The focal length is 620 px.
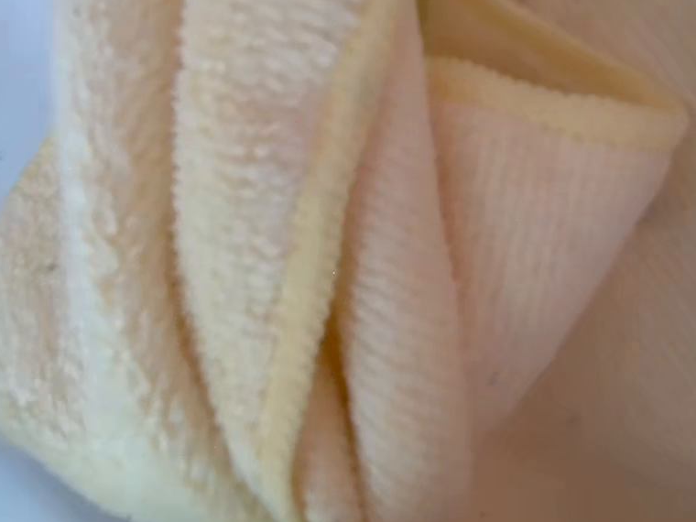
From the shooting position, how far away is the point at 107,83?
7.3 cm

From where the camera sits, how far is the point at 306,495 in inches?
3.19

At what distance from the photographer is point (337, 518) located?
81mm

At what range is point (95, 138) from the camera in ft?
0.246

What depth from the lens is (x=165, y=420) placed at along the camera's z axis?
0.083m

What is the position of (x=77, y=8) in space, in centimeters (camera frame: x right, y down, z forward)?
(-3.1, -2.7, 7.2)

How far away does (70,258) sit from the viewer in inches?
3.24

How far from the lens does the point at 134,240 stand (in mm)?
79

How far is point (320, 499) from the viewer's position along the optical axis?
0.081m

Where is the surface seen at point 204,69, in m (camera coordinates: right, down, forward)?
(-0.015, -0.020, 0.068)

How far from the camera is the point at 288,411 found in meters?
0.079

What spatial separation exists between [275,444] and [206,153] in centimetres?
3.5

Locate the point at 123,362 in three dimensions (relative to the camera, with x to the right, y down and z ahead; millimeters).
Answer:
(-28, 12, 82)
